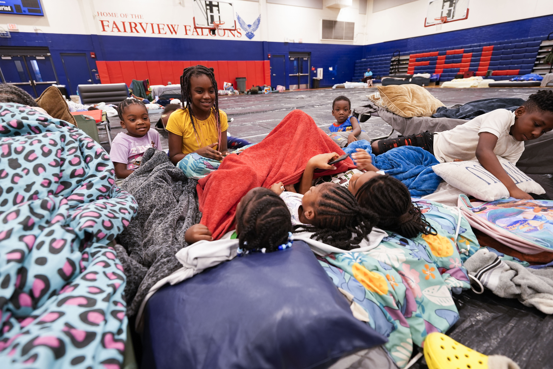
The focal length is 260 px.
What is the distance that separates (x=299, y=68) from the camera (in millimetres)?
14133

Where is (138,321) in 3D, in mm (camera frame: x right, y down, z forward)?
(-445, 444, 836)

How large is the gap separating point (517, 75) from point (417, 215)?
491 inches

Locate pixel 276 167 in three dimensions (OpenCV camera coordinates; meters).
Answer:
(0.00, -0.10, 1.56)

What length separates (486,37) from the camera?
10.5 meters

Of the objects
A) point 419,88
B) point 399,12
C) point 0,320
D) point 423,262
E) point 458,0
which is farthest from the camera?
point 399,12

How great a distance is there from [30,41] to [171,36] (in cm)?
441

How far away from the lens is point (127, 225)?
104 centimetres

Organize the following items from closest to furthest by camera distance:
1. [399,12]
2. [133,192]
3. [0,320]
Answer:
1. [0,320]
2. [133,192]
3. [399,12]

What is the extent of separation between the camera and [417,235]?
1.15m

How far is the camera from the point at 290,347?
0.61 metres

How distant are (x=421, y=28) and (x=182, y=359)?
16.0m

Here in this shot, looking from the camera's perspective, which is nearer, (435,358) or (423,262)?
(435,358)

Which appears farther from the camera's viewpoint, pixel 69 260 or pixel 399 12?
pixel 399 12

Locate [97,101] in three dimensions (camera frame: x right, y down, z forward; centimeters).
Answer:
(-413, -191, 597)

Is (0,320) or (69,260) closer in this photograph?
(0,320)

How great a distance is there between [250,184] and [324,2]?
1565 cm

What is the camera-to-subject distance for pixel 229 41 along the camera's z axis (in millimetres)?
11547

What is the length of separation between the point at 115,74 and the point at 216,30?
4.53m

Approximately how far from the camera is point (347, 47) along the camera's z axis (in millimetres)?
14953

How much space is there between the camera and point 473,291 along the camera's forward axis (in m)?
1.10

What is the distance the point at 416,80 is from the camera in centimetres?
1086

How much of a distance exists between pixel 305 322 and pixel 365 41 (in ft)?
58.9
